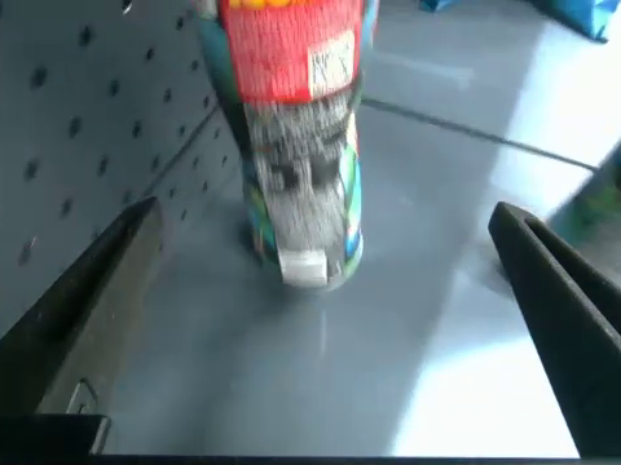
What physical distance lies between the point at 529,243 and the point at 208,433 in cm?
16.0

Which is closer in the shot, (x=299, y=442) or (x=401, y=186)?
(x=299, y=442)

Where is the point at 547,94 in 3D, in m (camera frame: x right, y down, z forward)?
(0.176, -0.102, 0.319)

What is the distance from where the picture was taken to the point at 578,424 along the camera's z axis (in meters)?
0.088

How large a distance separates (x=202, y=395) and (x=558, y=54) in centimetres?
36.4

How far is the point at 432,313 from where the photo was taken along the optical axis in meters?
0.227

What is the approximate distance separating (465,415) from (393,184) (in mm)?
140

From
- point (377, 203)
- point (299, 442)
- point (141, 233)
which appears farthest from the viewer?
point (377, 203)

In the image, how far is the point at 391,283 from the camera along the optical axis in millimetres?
236

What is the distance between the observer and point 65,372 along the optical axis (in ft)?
0.233

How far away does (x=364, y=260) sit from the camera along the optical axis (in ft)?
0.798

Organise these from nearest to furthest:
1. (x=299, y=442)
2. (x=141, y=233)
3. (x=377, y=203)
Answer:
(x=141, y=233), (x=299, y=442), (x=377, y=203)

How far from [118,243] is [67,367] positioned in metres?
0.036

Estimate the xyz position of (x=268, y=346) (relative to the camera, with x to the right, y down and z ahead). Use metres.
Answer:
(-0.022, 0.058, 0.214)

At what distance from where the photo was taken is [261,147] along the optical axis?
0.164 meters

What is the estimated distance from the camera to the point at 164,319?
0.725ft

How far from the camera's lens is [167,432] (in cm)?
19.1

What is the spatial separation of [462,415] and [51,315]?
184 mm

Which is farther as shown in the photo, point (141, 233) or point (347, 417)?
point (347, 417)

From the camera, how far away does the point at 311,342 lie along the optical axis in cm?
21.6

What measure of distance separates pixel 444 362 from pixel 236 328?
0.350 ft

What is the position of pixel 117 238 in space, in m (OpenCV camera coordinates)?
(-0.047, 0.001, 0.101)

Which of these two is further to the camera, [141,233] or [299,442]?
[299,442]
